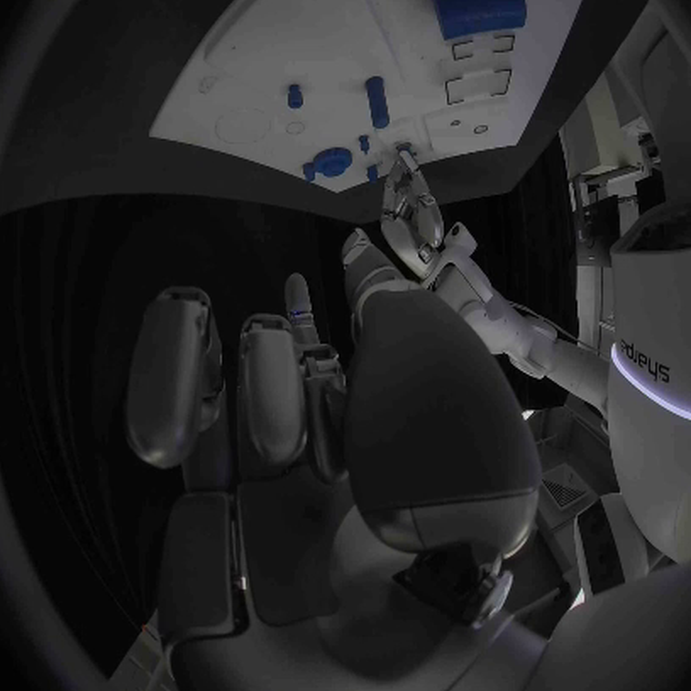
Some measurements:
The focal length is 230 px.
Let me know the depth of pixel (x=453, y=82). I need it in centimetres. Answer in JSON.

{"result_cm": 13.6}

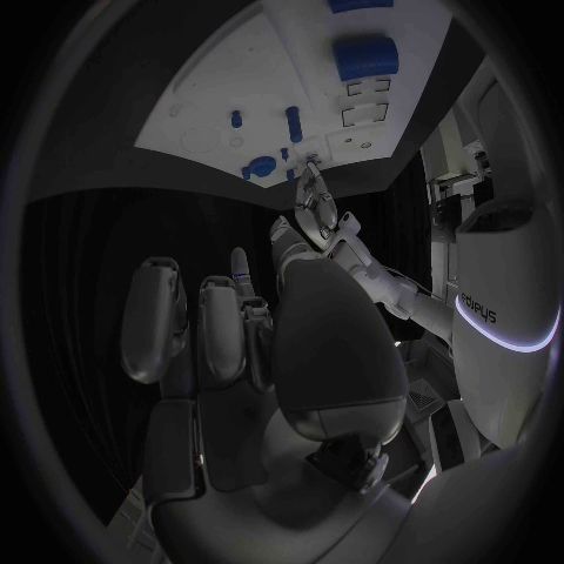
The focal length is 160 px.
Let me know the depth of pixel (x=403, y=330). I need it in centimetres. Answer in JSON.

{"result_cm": 117.6}

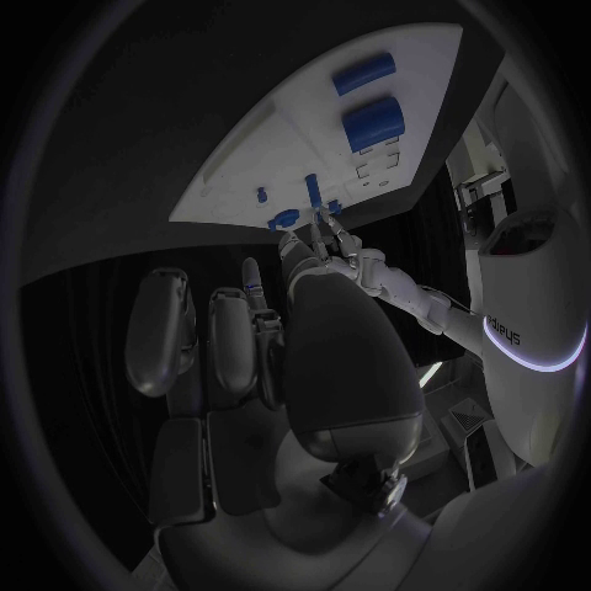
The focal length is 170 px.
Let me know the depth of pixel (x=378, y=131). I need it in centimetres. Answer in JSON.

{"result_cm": 11.8}

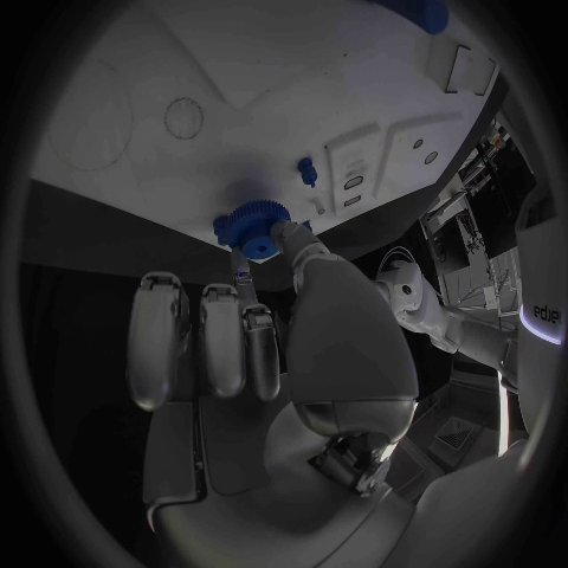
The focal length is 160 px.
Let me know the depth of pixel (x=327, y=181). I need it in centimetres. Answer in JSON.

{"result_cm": 15.8}

